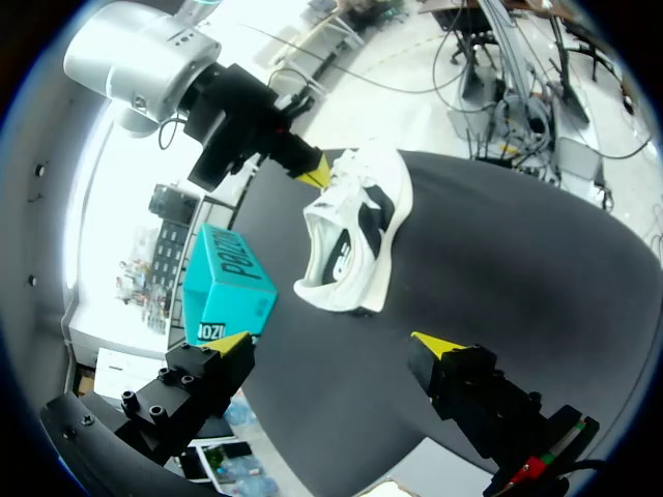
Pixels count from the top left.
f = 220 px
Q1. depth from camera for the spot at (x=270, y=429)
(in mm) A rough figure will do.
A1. Close to 394 millimetres.

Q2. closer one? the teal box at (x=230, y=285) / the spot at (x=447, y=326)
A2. The spot at (x=447, y=326), it seems.

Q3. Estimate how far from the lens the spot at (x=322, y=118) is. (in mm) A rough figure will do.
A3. Looks like 2190 millimetres.

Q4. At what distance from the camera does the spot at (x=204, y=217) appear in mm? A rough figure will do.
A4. I'd say 2645 millimetres.

